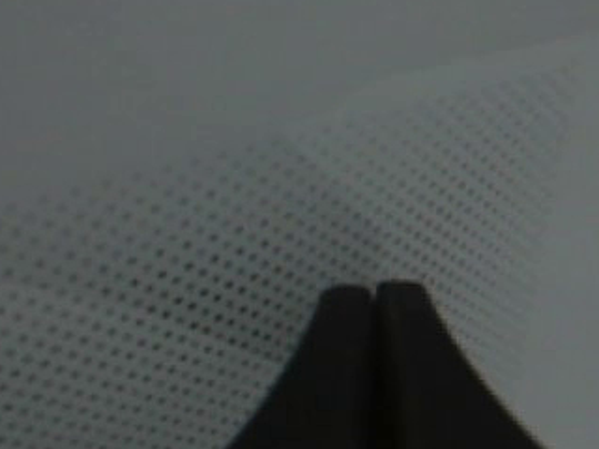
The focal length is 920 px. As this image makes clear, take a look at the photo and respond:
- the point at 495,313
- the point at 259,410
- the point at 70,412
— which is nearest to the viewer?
the point at 259,410

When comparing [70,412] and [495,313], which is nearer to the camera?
[70,412]

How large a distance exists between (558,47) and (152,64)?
58mm

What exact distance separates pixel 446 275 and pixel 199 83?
5.3 centimetres

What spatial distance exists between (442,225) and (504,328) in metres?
0.029

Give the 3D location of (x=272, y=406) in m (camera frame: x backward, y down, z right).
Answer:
(-0.090, 0.017, -0.002)

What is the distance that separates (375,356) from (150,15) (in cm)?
4.3

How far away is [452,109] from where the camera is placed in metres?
0.118

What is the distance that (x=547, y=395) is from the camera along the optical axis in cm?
16.7

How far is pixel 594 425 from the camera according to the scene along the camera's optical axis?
0.597ft

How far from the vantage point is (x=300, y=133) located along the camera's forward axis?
0.355ft

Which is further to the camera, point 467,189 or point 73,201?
point 467,189

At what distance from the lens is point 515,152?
5.06 inches

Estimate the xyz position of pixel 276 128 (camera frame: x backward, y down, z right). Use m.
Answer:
(-0.106, -0.011, -0.003)

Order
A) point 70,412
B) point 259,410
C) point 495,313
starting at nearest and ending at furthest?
1. point 259,410
2. point 70,412
3. point 495,313

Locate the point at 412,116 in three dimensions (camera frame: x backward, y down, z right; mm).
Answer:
(-115, -14, 14)

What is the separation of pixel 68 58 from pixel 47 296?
0.027 m

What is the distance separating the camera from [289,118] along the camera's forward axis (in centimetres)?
10.6

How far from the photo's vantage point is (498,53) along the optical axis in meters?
0.117

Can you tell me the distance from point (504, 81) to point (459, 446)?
0.057 m

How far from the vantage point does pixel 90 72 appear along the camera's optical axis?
92 mm

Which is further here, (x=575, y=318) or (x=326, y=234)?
(x=575, y=318)

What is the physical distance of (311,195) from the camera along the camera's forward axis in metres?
0.114
